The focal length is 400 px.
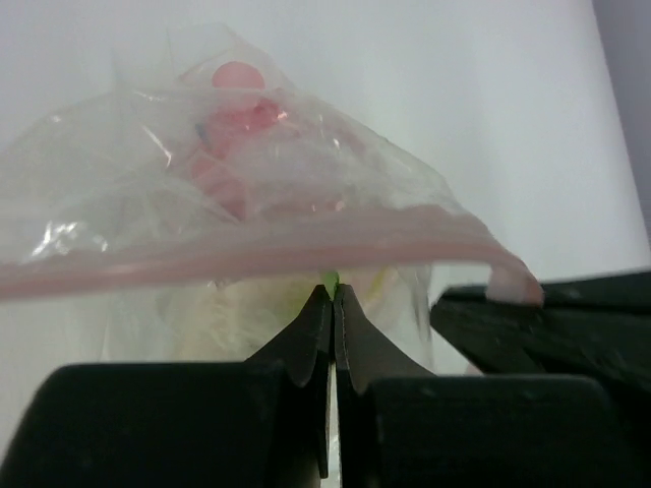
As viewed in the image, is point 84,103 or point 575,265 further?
point 575,265

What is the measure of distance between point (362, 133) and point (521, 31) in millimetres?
263

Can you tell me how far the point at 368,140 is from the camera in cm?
32.3

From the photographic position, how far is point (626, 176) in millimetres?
499

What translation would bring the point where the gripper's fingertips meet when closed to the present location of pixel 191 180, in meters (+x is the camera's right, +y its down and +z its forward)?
(-0.089, -0.060, 0.102)

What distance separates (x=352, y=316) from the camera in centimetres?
11.0

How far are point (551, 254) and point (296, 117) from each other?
30.2 centimetres

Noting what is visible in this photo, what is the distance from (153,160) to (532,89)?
39.7cm

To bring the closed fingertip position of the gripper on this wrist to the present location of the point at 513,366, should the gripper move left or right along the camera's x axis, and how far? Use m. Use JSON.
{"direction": "right", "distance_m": 0.051}

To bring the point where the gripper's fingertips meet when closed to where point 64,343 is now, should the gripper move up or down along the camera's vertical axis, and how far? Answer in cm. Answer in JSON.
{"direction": "down", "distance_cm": 3.5}

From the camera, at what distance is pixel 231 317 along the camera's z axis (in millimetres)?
250

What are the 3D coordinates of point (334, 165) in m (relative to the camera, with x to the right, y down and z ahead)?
(0.003, -0.061, 0.304)

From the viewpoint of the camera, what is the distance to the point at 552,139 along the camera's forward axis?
43.7cm

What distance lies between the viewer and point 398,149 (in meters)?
0.336

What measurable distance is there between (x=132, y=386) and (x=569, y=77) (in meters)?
0.568

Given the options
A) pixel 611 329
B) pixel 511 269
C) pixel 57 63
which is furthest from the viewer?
pixel 57 63

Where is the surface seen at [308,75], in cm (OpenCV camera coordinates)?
(-1.7, -13.1, 30.6)

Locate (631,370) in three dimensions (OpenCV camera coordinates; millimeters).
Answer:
(59, 25, 77)

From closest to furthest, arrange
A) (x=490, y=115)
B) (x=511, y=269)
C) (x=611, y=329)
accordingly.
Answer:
(x=611, y=329) < (x=511, y=269) < (x=490, y=115)

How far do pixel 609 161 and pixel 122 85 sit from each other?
1.746 feet

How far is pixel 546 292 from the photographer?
106 millimetres

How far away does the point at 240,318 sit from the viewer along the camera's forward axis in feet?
0.823

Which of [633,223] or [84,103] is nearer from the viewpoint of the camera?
[84,103]

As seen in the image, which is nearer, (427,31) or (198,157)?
(198,157)

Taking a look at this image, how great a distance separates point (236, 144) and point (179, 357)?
141mm

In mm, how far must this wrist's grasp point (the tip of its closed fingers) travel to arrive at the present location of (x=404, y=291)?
179

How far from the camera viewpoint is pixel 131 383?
0.110 feet
